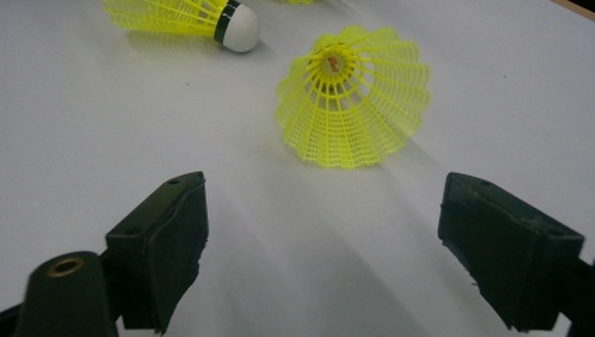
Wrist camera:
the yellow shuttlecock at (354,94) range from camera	0.17m
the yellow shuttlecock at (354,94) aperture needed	0.06m
